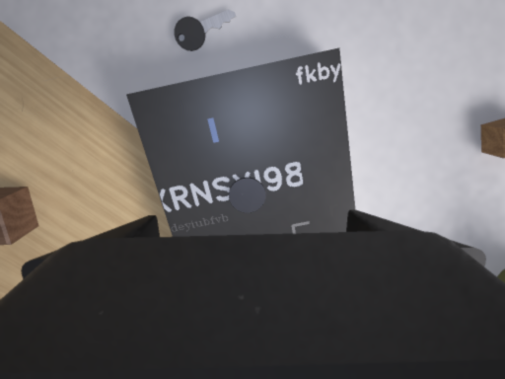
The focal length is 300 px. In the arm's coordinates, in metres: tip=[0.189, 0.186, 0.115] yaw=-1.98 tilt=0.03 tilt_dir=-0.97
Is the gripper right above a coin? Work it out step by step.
Coin: pixel (247, 194)
Where the gripper would land: (250, 191)
Error right in the picture ≈ -0.002 m
Error up in the picture ≈ -0.002 m
Picture right, in the arm's axes = (cos(yaw), sin(yaw)) = (cos(-1.98), sin(-1.98)) = (-0.398, -0.917)
Picture up, in the arm's axes = (-sin(yaw), cos(yaw)) = (0.917, -0.398)
Move = error right × picture right + error up × picture up = -0.002 × (-0.398, -0.917) + (-0.002) × (0.917, -0.398) = (-0.001, 0.003) m
Goal = tip + move = (0.189, 0.186) + (-0.001, 0.003) = (0.188, 0.189) m
Length of the move = √((-0.001)² + 0.003²) = 0.003 m
Lined up (within 0.02 m)? 0.003 < 0.02, so yes
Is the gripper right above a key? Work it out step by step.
Key: pixel (198, 29)
Where the gripper would land: (250, 191)
Error right in the picture ≈ -0.028 m
Error up in the picture ≈ 0.096 m
Picture right, in the arm's axes = (cos(yaw), sin(yaw)) = (cos(-1.98), sin(-1.98)) = (-0.398, -0.917)
Picture up, in the arm's axes = (-sin(yaw), cos(yaw)) = (0.917, -0.398)
Move = error right × picture right + error up × picture up = -0.028 × (-0.398, -0.917) + 0.096 × (0.917, -0.398) = (0.099, -0.013) m
Goal = tip + move = (0.189, 0.186) + (0.099, -0.013) = (0.288, 0.173) m
Length of the move = √(0.099² + (-0.013)²) = 0.100 m
Lined up (within 0.02 m)? 0.100 ≥ 0.02, so no
